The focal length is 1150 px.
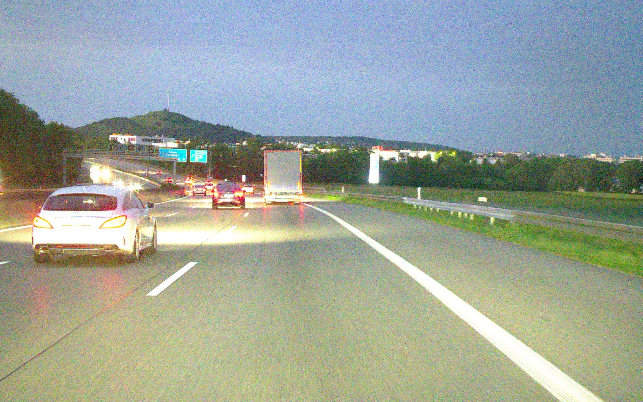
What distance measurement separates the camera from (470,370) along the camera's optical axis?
30.8 feet

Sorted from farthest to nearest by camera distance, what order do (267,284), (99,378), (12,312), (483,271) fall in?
(483,271) > (267,284) > (12,312) > (99,378)

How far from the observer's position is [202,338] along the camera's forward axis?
11192 mm

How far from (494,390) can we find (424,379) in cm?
62

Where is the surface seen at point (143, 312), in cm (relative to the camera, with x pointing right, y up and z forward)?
(-202, -131, 1318)

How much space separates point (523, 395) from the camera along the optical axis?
324 inches

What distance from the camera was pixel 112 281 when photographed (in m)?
17.0

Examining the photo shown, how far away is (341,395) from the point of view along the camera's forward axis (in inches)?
322

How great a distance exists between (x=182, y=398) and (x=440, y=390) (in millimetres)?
1898

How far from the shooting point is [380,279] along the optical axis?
17672 mm

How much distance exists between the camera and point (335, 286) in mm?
16652

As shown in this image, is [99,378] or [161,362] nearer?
[99,378]

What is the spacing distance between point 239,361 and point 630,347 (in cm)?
368

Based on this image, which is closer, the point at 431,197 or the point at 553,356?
the point at 553,356

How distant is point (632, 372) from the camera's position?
9.26 meters

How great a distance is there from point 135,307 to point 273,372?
5.05 meters

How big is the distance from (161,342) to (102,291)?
5.13 m

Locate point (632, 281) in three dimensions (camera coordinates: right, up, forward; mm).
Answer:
(4801, -1296, 17614)

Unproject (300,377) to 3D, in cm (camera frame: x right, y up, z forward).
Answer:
(-15, -142, 909)

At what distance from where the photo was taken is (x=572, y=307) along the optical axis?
14.1 m

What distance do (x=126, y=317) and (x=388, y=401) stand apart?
5.46 m

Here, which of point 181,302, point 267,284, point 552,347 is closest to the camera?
point 552,347

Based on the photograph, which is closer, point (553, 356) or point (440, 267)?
point (553, 356)
